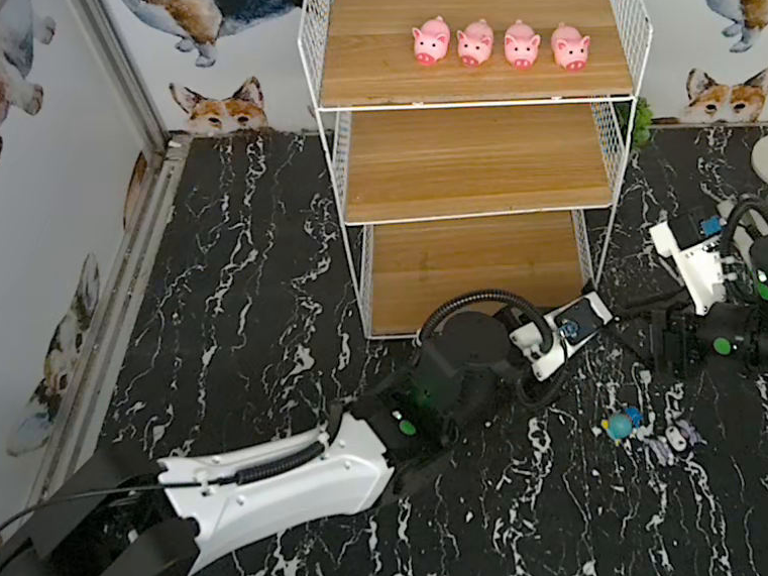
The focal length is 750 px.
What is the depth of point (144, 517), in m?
0.474
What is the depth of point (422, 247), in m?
1.080
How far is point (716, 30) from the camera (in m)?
1.145
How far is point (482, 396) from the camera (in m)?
0.633
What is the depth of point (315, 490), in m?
0.530
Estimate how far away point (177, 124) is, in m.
1.252
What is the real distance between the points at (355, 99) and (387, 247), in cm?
42.3
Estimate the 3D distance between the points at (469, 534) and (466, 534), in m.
0.003
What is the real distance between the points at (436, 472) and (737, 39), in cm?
82.8
